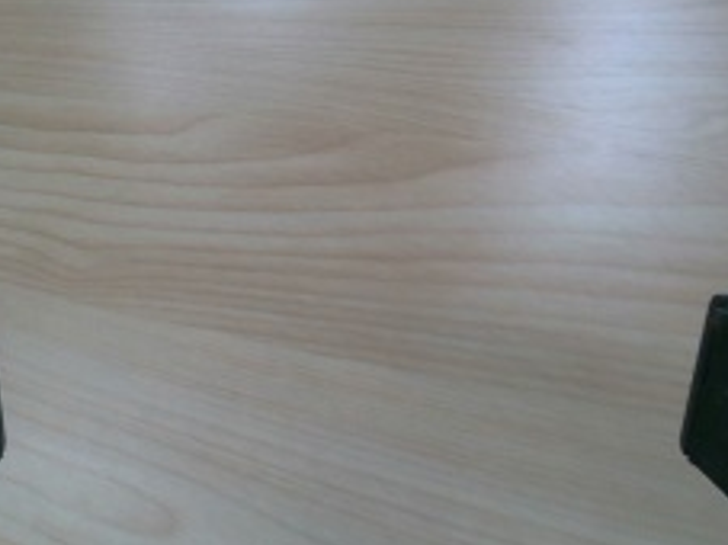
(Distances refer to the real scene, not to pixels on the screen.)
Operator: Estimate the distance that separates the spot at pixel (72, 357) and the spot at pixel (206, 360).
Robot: ~3.4 cm
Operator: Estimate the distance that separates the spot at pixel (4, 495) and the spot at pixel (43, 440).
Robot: ~1.4 cm
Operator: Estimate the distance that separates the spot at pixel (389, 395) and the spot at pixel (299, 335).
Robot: ~2.7 cm
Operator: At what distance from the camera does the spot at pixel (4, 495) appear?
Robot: ~13.9 cm
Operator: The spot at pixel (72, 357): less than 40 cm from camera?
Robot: Yes
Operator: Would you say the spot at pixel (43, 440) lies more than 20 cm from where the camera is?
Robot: No
